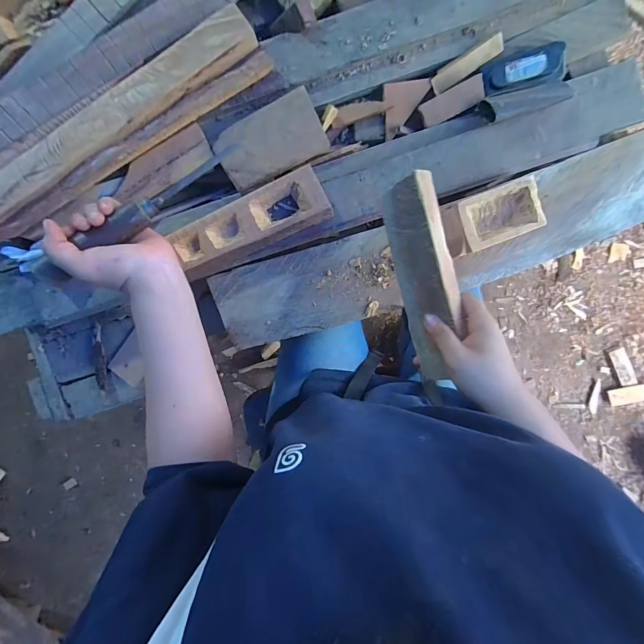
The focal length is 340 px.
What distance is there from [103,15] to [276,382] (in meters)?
0.56

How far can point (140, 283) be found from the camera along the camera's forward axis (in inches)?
12.82

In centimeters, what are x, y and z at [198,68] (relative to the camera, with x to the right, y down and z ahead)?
(-15.5, -31.9, 42.7)

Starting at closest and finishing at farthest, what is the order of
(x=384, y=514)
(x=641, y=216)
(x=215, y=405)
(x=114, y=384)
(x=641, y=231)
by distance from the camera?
1. (x=384, y=514)
2. (x=215, y=405)
3. (x=641, y=216)
4. (x=114, y=384)
5. (x=641, y=231)

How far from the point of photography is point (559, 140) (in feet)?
1.47

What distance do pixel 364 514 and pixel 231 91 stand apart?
49.5cm

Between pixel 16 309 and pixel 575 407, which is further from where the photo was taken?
pixel 575 407

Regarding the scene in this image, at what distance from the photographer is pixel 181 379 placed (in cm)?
34.7

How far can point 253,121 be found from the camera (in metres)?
0.44

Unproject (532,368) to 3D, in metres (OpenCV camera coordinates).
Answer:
(0.711, 0.159, 1.146)

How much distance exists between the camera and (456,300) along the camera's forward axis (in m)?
0.36

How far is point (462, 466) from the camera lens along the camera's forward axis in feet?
0.72

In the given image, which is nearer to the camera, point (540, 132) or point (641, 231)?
point (540, 132)

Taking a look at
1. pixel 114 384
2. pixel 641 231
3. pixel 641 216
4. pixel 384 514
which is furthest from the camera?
pixel 641 231

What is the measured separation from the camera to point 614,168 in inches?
17.98

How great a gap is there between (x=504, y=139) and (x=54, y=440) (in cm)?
155.9

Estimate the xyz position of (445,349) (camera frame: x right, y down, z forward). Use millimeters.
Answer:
(123, 28, 337)

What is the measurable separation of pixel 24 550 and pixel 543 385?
76.75 inches

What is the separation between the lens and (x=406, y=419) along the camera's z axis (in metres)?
0.29

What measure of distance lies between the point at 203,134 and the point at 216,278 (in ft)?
0.63

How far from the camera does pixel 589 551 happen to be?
0.17 m

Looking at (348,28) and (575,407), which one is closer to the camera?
(348,28)

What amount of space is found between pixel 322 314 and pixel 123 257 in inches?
9.91
